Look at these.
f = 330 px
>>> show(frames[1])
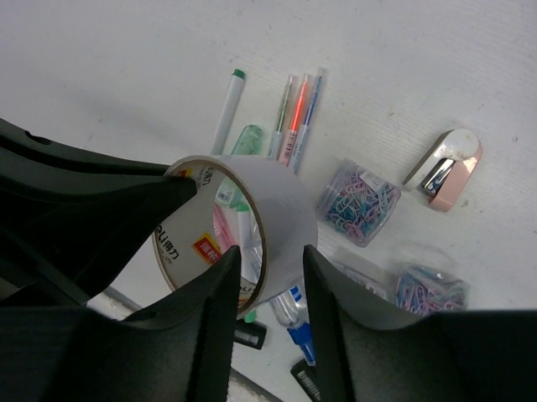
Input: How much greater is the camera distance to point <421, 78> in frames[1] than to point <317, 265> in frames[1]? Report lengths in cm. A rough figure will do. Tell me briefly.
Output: My estimate is 16 cm.
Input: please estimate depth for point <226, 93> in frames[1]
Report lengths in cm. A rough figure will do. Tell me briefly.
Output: That's 32 cm.
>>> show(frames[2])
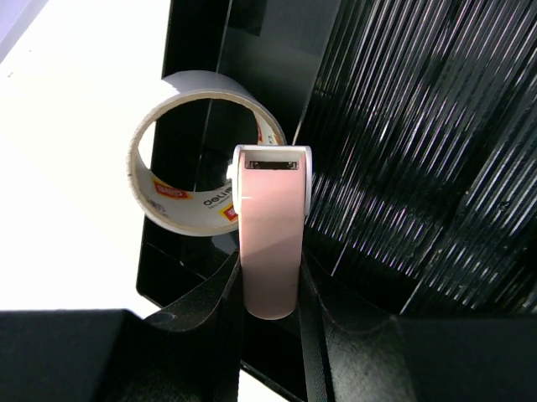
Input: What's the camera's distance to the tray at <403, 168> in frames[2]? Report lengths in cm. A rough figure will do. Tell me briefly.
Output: Looks like 18 cm.
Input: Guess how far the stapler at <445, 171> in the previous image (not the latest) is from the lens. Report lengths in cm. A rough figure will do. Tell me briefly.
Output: It's about 26 cm away.
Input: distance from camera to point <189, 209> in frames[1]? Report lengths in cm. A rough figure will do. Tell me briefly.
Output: Point <189, 209> in frames[1] sits about 20 cm away.
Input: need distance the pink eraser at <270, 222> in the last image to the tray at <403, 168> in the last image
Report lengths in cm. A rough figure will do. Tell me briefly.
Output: About 10 cm.
